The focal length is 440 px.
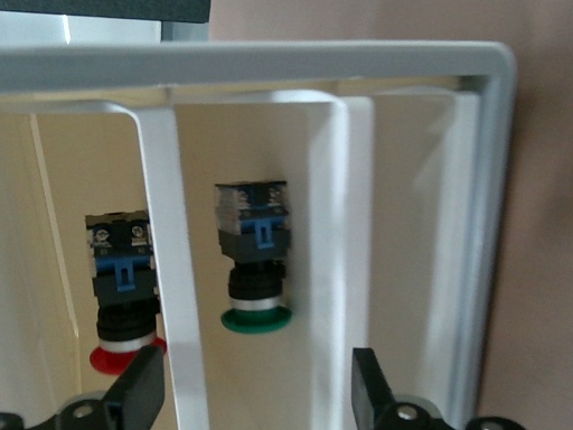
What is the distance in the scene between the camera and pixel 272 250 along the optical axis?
219mm

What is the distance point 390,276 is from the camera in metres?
0.26

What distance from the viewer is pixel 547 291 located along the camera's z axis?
0.641 feet

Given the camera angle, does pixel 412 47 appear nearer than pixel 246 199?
Yes

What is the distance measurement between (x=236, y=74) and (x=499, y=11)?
0.467 feet

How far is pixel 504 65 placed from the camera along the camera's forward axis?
0.609 ft

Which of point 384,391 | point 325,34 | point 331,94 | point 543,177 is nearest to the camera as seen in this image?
point 384,391

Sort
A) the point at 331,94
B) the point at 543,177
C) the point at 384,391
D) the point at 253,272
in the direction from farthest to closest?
the point at 253,272 > the point at 543,177 > the point at 331,94 > the point at 384,391

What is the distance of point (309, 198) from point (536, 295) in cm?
11.5

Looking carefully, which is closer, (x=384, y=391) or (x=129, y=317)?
(x=384, y=391)

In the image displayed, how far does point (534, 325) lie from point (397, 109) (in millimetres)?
122

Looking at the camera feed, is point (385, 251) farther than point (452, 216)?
Yes

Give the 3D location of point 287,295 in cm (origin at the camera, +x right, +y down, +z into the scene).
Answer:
(0.0, 4.4, 23.6)

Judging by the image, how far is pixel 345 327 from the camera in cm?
17.6

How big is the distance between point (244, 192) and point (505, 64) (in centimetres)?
12.9

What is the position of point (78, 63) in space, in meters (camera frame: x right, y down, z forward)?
(-0.055, -0.040, 0.115)

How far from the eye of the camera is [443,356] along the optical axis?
231 millimetres

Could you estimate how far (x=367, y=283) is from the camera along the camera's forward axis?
17.2 centimetres

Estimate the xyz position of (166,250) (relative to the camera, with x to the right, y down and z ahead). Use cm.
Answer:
(-4.0, 1.2, 14.4)

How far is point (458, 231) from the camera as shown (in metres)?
0.21

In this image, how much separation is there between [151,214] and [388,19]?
0.21 m

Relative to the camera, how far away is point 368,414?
12.4 centimetres

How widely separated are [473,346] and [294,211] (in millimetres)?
117
